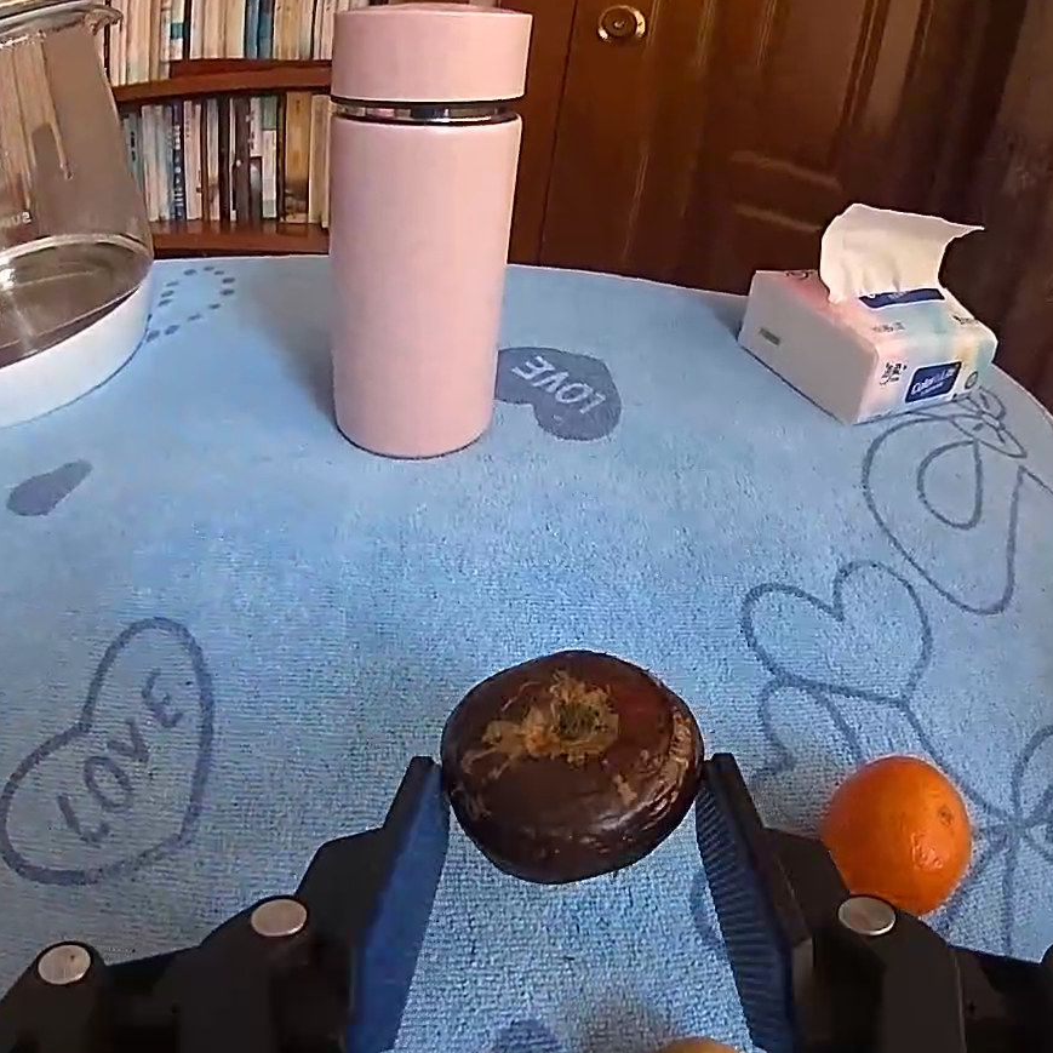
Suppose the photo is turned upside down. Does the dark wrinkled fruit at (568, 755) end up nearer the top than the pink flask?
Yes.
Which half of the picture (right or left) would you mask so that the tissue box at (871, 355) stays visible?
Left.
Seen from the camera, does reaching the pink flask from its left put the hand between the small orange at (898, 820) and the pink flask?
No.
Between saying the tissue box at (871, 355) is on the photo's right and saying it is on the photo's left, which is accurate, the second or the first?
The first.
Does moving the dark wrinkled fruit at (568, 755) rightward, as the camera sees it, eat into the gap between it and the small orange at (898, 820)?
Yes.
